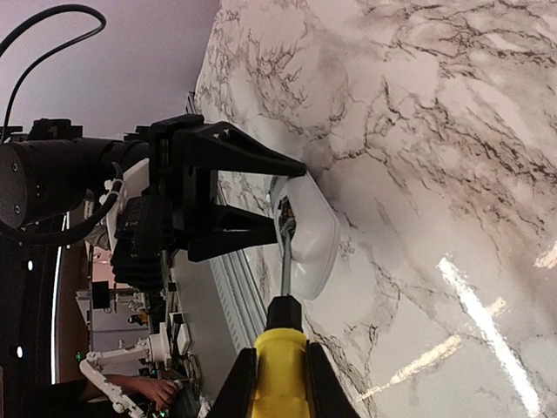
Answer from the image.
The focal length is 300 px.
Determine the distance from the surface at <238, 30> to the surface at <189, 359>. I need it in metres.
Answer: 0.745 m
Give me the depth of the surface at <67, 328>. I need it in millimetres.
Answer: 3743 mm
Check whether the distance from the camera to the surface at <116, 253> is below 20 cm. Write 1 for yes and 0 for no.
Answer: 1
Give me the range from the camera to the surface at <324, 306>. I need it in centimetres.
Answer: 22.1 cm
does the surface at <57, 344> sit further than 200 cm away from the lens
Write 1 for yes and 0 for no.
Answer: 1
